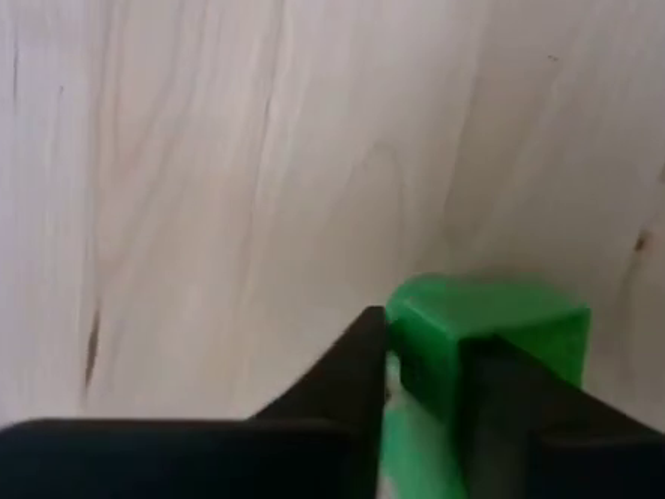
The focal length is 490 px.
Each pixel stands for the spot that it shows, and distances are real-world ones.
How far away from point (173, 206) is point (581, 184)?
0.331ft

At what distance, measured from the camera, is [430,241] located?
0.12 m

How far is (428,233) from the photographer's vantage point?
11.9 centimetres

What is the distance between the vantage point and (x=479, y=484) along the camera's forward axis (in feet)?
0.25

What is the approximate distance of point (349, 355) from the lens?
0.08 m

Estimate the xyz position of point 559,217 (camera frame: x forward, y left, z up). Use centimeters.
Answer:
(11.3, -5.4, 0.8)

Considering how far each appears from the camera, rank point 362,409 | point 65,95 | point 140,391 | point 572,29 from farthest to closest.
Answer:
point 140,391 → point 65,95 → point 572,29 → point 362,409

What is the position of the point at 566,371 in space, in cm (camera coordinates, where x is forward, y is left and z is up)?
(9.3, -4.6, -2.4)

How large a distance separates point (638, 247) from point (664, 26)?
49 millimetres

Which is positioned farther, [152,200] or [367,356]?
[152,200]

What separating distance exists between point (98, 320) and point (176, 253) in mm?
33

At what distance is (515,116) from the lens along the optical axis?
109 mm

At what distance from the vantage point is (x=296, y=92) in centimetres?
11.5

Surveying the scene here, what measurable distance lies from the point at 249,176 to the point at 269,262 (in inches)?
0.89

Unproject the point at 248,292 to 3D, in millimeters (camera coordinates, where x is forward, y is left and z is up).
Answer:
(131, 22, -11)

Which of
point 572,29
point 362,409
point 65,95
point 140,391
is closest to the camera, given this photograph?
point 362,409

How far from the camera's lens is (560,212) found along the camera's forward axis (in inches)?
4.44

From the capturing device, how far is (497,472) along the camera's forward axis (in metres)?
0.07

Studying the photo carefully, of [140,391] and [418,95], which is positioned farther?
[140,391]

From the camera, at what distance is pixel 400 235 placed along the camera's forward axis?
0.394 feet

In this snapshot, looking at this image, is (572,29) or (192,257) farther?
(192,257)

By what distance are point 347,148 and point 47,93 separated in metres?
0.08
